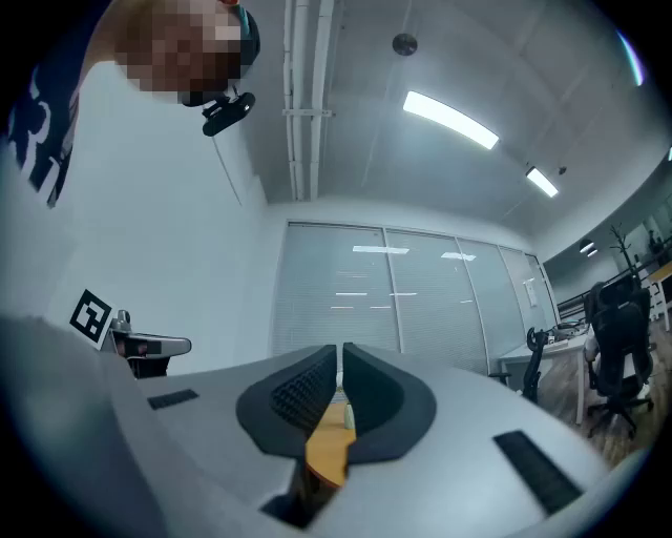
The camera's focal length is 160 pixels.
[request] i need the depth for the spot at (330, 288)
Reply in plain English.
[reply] 1.38m, roughly.
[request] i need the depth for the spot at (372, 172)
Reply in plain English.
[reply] 2.17m, roughly.
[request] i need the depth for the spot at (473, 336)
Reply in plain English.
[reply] 1.31m, roughly.
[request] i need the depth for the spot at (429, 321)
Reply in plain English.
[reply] 1.35m, roughly.
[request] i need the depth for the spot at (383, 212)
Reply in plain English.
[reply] 1.83m, roughly.
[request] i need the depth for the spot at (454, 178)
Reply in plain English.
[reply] 2.13m, roughly.
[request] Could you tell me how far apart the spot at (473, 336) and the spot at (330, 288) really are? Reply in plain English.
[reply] Roughly 1.60m in a straight line.
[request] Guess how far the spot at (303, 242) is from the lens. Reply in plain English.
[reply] Roughly 1.54m.
